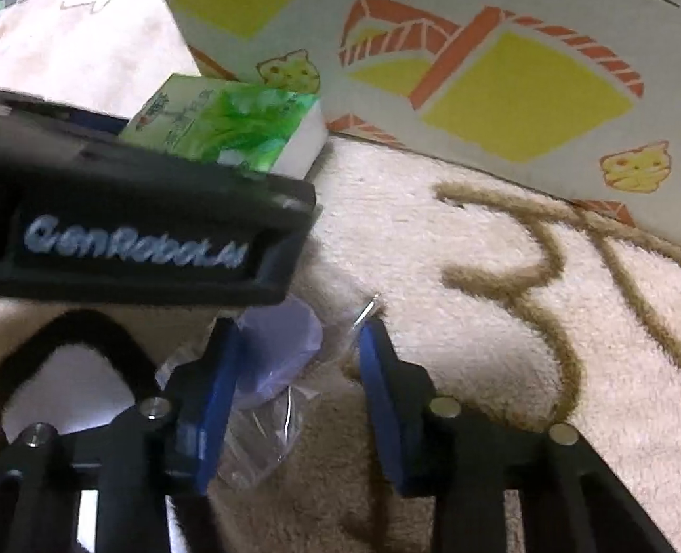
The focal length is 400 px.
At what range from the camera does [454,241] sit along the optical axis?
0.440ft

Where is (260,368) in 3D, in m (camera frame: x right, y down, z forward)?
(-0.023, 0.027, 0.114)

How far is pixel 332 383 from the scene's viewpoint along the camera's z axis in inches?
4.76

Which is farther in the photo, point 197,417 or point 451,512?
point 197,417

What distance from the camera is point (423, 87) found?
0.376 ft

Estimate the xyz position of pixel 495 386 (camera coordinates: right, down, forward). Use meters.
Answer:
(0.048, 0.035, 0.116)

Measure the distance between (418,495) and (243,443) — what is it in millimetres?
59

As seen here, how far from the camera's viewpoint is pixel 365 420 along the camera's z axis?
0.117 metres

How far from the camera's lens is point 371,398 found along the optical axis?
103 millimetres

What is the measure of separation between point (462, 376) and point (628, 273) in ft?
0.238

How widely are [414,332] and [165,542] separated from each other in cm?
9.3

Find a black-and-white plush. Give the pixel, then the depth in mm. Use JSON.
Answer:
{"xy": [64, 383], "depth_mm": 126}

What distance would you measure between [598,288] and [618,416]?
44 millimetres

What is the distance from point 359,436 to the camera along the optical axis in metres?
0.115

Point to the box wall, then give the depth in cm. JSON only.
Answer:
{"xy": [466, 10], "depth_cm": 8.3}

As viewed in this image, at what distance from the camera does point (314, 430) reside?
116mm

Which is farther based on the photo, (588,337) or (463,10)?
(588,337)

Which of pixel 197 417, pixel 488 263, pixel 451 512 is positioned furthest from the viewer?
pixel 488 263

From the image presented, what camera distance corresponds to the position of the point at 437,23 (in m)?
0.090
